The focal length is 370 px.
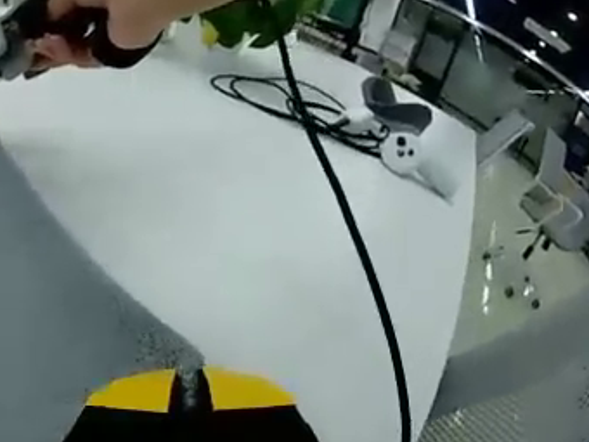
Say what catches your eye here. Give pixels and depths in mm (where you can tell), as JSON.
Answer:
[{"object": "white controller", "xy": [411, 149], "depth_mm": 531}, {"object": "white tabletop", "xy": [182, 181], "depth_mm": 303}, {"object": "black cable", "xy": [362, 253]}]

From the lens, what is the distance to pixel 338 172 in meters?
0.45

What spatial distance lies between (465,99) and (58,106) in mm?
6505

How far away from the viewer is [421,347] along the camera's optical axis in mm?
259

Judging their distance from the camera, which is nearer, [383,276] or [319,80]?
[383,276]

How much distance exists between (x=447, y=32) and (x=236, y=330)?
665.3 cm

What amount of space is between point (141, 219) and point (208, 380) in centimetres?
17.1

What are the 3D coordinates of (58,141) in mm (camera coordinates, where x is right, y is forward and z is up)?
(-208, 274, 72)

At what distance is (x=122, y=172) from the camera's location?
0.905 ft

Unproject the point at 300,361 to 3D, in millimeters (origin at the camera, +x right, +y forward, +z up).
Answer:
(6, 206, -82)

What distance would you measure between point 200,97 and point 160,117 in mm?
115

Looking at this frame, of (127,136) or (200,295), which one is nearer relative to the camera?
(200,295)

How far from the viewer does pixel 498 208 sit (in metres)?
3.68

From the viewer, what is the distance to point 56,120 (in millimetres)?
300

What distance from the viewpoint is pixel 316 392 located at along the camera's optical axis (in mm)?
193

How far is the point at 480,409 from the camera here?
20.4 cm

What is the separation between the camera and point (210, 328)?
0.20 metres

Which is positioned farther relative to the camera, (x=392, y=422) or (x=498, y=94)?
(x=498, y=94)
